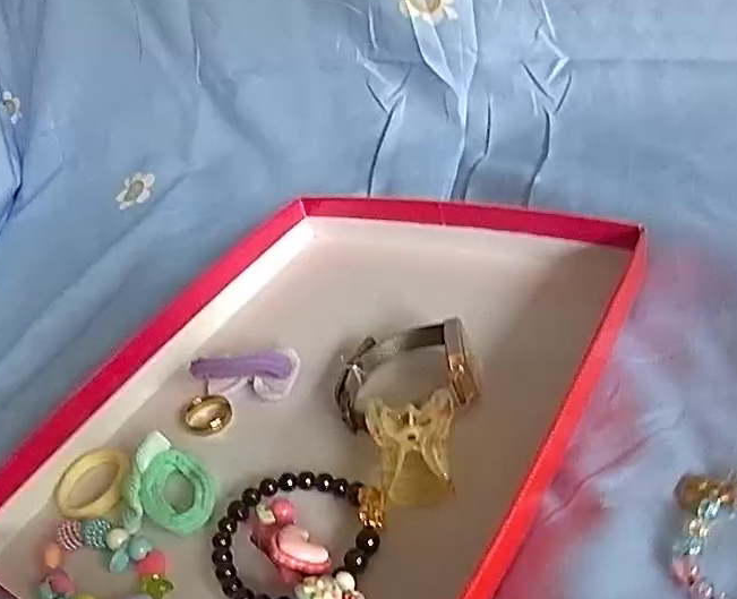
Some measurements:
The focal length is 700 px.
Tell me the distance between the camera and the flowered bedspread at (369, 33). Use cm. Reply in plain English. The flowered bedspread at (369, 33) appears at a camera distance of 54.1cm.
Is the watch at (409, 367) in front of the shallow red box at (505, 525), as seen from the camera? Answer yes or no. No
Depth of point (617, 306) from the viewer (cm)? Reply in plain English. The distance between the lens and point (617, 306) is 27.8cm.
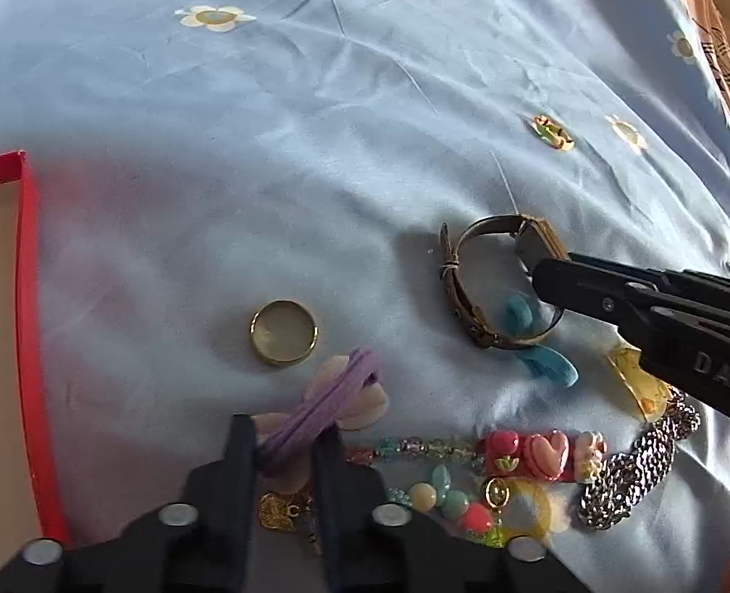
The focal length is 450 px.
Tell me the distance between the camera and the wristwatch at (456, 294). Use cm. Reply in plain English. The wristwatch at (456, 294) appears at a camera distance of 17.1cm.
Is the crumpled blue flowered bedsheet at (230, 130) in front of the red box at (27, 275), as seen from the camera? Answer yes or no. No
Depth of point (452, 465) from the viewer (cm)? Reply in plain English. The distance between the lens and point (452, 465) is 14.1cm.
